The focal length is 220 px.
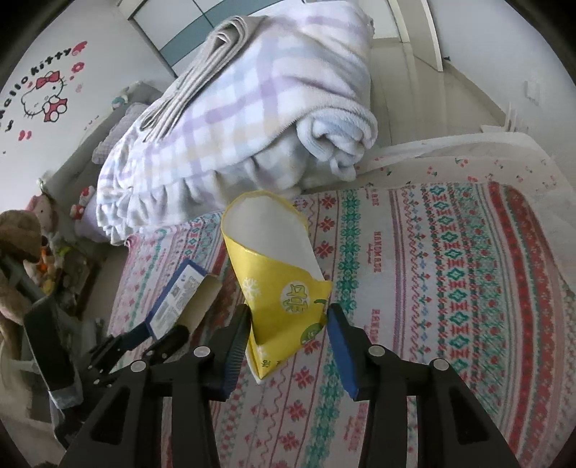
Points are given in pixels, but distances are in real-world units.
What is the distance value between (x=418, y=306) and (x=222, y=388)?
0.469 feet

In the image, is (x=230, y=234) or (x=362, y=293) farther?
(x=362, y=293)

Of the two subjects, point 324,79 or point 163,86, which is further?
point 163,86

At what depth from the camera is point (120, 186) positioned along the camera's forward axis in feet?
1.180

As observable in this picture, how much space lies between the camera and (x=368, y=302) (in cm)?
16.1

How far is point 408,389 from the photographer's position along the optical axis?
0.061 meters

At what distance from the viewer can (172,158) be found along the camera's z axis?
0.729 ft

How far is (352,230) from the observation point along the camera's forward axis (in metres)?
0.199

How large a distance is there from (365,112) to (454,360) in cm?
18.7

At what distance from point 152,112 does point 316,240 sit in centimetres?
24.8

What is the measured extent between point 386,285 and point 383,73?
1566mm

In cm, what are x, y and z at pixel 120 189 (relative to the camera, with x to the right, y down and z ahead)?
(-36.6, -13.9, 36.3)

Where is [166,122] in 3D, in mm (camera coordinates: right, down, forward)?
(-146, -154, 199)

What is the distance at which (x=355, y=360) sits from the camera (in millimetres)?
72

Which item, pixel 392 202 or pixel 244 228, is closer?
pixel 244 228

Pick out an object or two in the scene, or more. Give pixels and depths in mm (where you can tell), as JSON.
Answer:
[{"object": "squashed yellow paper cup", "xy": [277, 273], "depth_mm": 109}, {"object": "Hello Kitty sticker", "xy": [47, 97]}]

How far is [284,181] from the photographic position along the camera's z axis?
20.8 centimetres

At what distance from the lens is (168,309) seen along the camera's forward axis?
192 mm
